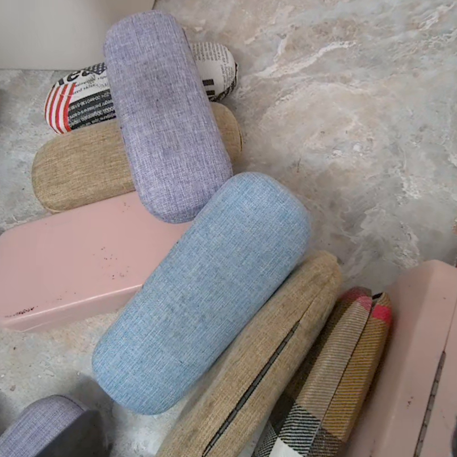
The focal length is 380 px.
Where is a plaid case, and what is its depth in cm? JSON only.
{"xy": [315, 414], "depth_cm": 18.6}
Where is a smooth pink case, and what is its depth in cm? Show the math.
Location: (72, 263)
Edge pixels: (72, 209), (102, 313)
Apparent size = √((102 − 72)² + (313 − 209)²) = 108 px
Actual size ≈ 7.2 cm
Distance from the camera = focal length × actual size ÷ apparent size = 380 × 7.2 ÷ 108 = 25.3 cm
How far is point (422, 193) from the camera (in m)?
0.286
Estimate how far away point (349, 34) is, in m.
0.350
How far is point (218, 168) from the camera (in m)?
0.240
